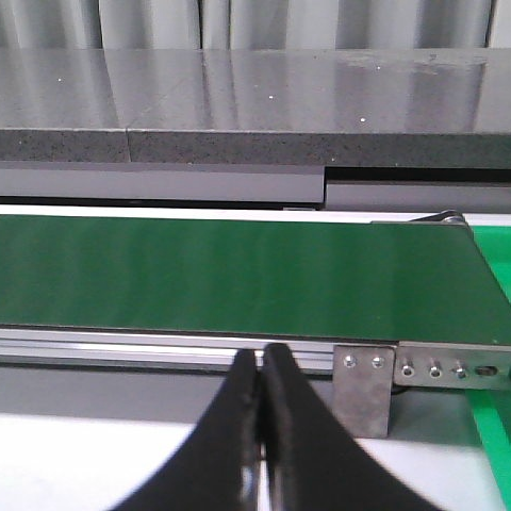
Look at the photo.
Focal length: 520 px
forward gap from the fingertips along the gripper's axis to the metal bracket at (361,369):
156mm.
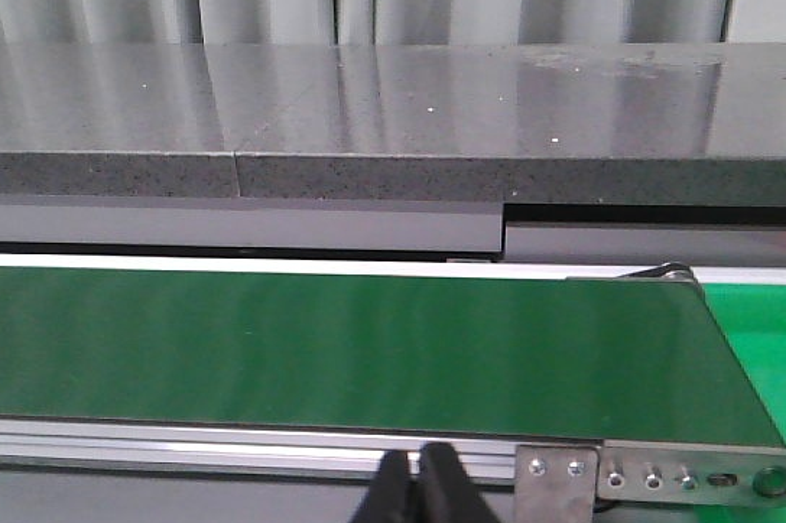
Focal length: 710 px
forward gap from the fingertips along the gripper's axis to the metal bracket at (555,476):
157mm.
